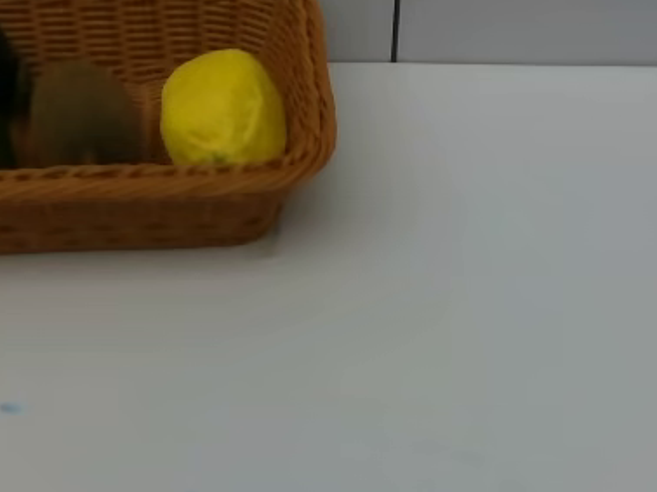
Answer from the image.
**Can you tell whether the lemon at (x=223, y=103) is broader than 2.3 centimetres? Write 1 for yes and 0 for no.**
1

